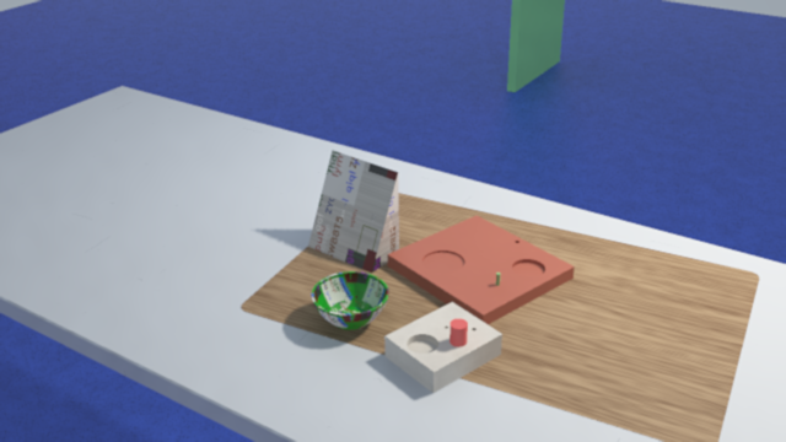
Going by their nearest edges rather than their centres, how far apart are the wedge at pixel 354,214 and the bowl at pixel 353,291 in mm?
roughly 67 mm
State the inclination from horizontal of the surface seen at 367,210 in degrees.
roughly 65°
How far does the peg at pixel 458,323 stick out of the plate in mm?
roughly 25 mm
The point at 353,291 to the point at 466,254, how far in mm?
roughly 165 mm
